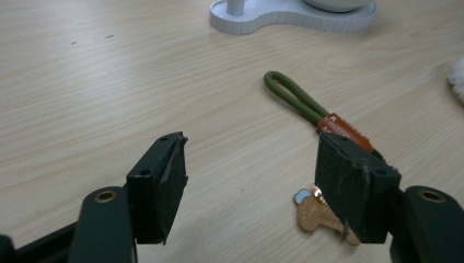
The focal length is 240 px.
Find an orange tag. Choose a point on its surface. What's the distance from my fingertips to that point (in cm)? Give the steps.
Where the fingertips would meet: at (252, 147), depth ≈ 11.4 cm
Orange tag: at (331, 124), depth ≈ 17.8 cm
Ahead = object depth - fingertip depth = 17.8 - 11.4 = 6.4 cm
Right of the fingertips ≈ 6.5 cm
Down from the fingertips ≈ -1.3 cm
Distance = √(ahead² + right² + down²) = √(6.4² + 6.5² + (-1.3)²) = 9.2 cm
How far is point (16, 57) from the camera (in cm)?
20.6
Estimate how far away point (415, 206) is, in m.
0.059
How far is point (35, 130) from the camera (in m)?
0.160
